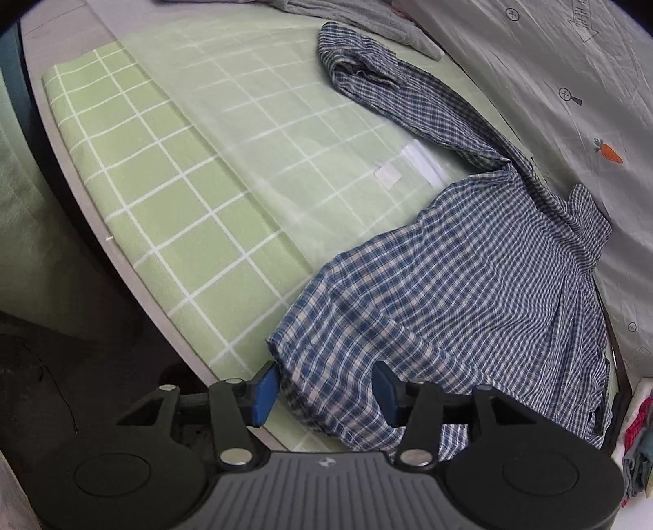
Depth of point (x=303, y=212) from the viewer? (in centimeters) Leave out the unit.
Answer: 21.8
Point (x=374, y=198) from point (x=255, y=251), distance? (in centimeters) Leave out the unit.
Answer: 11.8
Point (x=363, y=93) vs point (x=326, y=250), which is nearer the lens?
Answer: point (x=326, y=250)
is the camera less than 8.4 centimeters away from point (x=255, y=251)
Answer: No.
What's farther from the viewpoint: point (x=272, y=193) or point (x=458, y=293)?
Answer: point (x=458, y=293)
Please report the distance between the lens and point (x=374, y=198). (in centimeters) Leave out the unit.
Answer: 25.1
